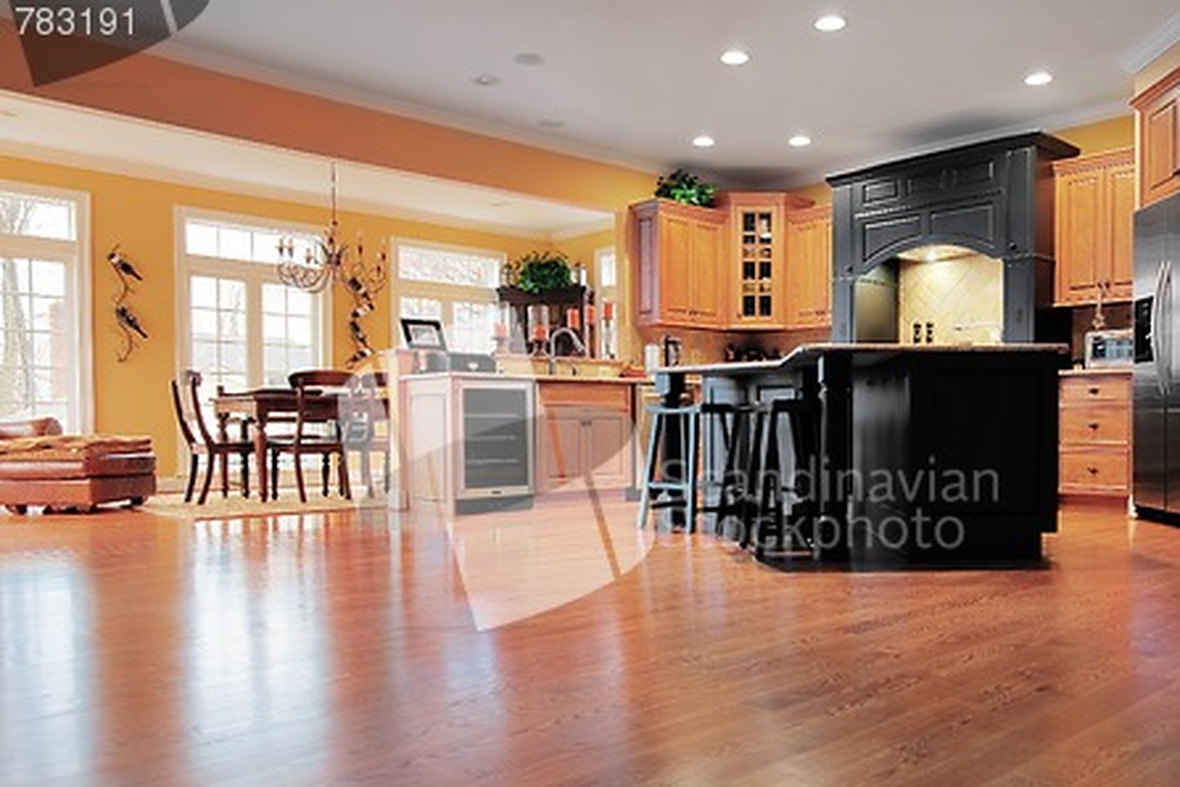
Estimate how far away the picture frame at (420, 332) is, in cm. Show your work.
Edges: (402, 332), (444, 334)
True size ≈ 30.2 cm
Apparent size = √((444 - 402)² + (334 - 332)²) = 42 px
Focal length ≈ 970 px
Distance from the camera = focal length × true size / apparent size = 970 × 30.2 / 42 = 697.5 cm
